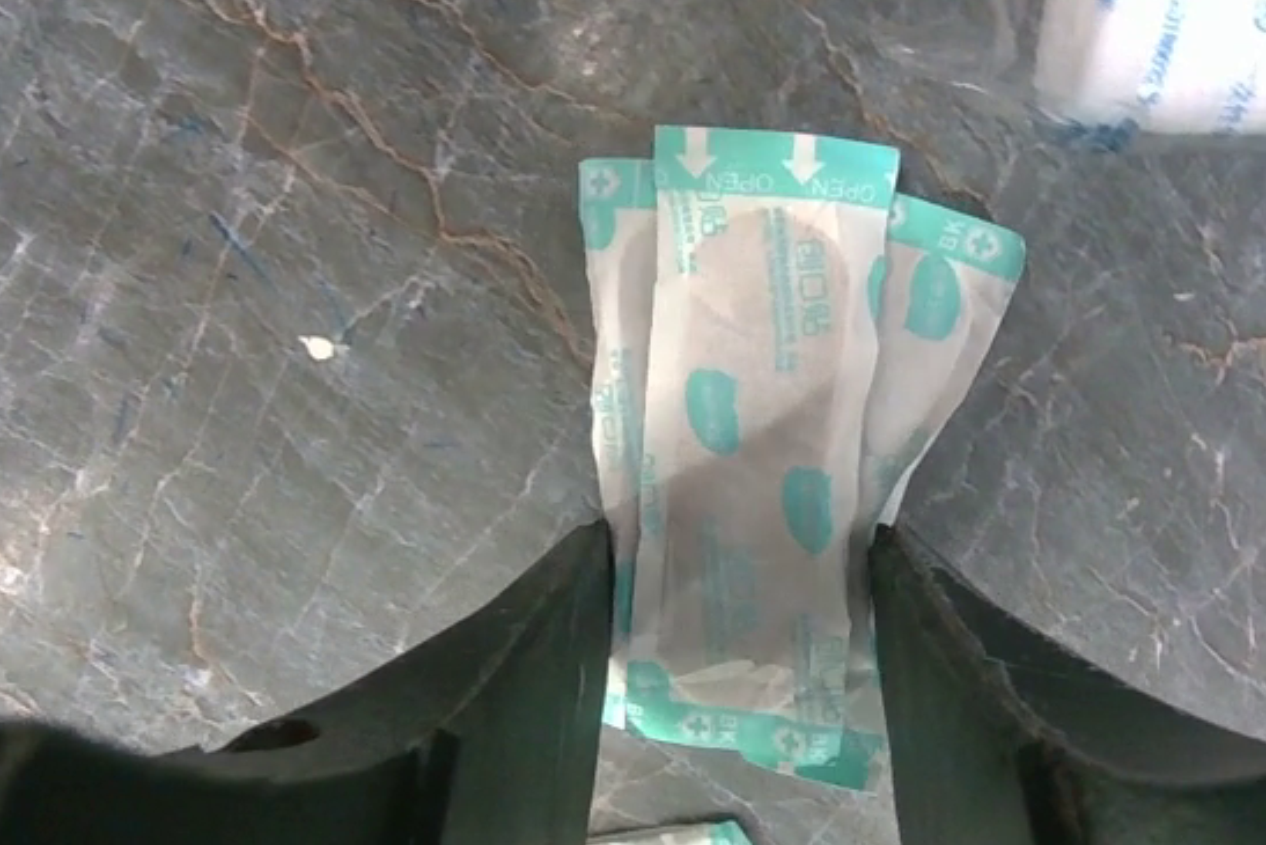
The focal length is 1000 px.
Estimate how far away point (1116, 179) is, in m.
0.142
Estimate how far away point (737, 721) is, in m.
0.141
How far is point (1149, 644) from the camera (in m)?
0.156
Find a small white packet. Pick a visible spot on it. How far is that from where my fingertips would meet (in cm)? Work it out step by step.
Where the fingertips would meet: pixel (741, 544), depth ≈ 15.0 cm
Small white packet: pixel (774, 197), depth ≈ 13.0 cm
Ahead = object depth - fingertip depth = 13.0 - 15.0 = -2.0 cm
Right of the fingertips ≈ 0.4 cm
Down from the fingertips ≈ -4.7 cm
Distance = sqrt(ahead^2 + right^2 + down^2) = sqrt((-2.0)^2 + 0.4^2 + (-4.7)^2) = 5.1 cm
